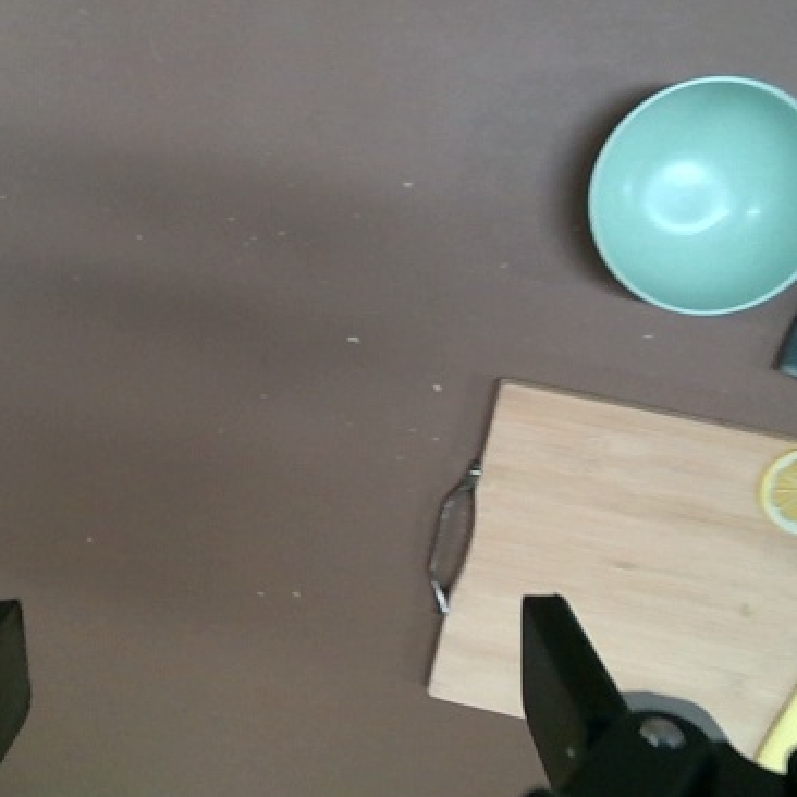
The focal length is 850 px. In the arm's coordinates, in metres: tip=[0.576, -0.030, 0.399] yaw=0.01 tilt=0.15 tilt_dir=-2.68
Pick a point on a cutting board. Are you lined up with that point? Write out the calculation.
Cutting board: pixel (619, 508)
Spot straight below the gripper: (392, 285)
Offset right in the picture ≈ 0.150 m
Offset up in the picture ≈ -0.145 m
Picture right, in the arm's axes = (cos(yaw), sin(yaw)) = (cos(0.01), sin(0.01)) = (1.000, 0.010)
Picture up, in the arm's axes = (-sin(yaw), cos(yaw)) = (-0.010, 1.000)
Move = offset right × picture right + offset up × picture up = 0.150 × (1.000, 0.010) + (-0.145) × (-0.010, 1.000) = (0.151, -0.143) m
Target = tip + move = (0.576, -0.030) + (0.151, -0.143) = (0.727, -0.173) m
Length of the move = √(0.151² + (-0.143)²) = 0.208 m
Lined up (within 0.02 m)? 0.208 ≥ 0.02, so no
